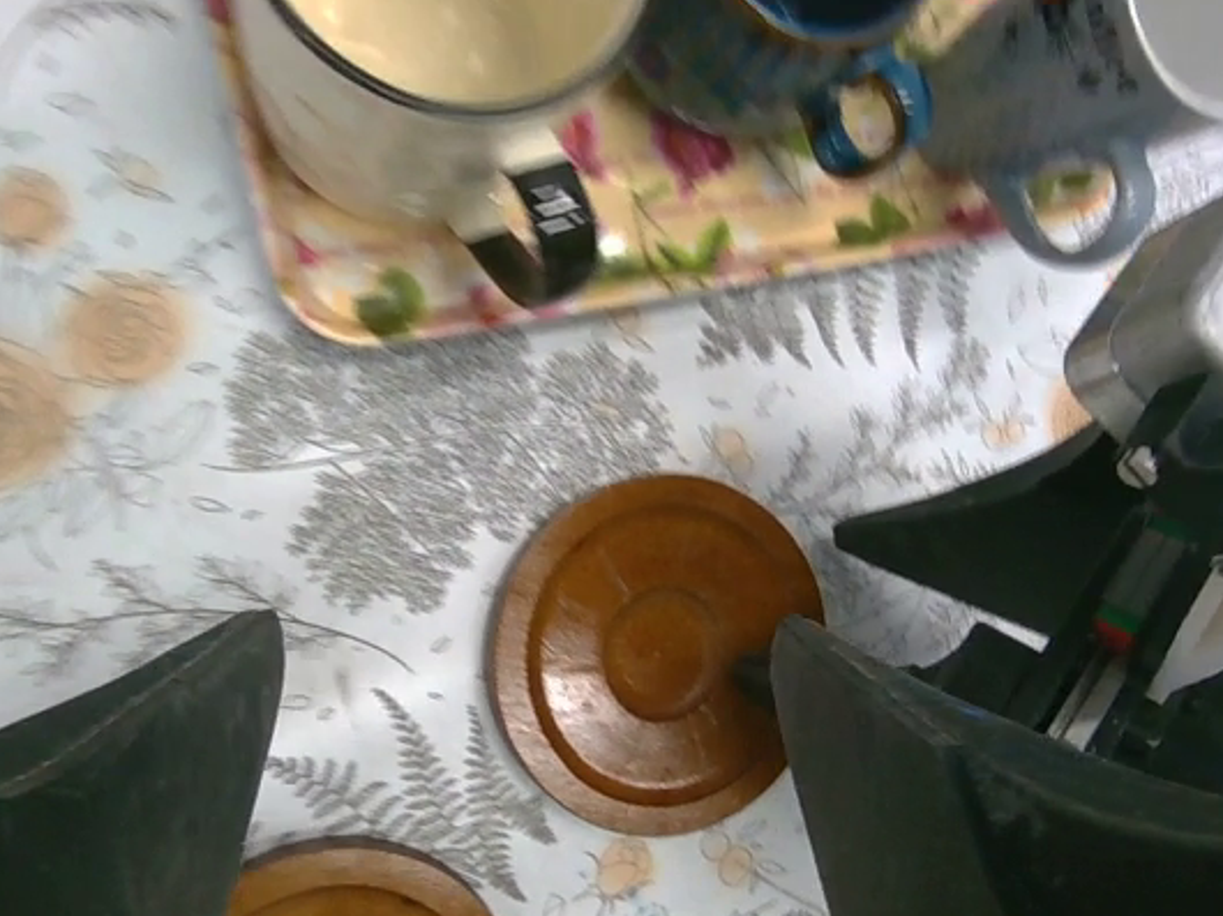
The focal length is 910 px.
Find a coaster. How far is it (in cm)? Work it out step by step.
Pixel: (670, 577)
Endpoints: (606, 826), (694, 479)
Size in pixels = sqrt((694 - 606)**2 + (826 - 479)**2) = 358 px
Actual size ~ 10.8 cm
Depth = focal length * actual size / size in pixels = 910 * 10.8 / 358 = 27.5 cm
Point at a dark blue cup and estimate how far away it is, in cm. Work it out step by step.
Pixel: (746, 49)
Endpoints: (633, 72), (919, 72)
Size in pixels = 919 - 633 = 286 px
Actual size ~ 7.7 cm
Depth = focal length * actual size / size in pixels = 910 * 7.7 / 286 = 24.5 cm
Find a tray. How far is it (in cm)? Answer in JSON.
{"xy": [704, 211], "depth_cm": 28.6}
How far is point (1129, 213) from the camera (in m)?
0.249
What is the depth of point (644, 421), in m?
0.283
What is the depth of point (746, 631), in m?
0.286
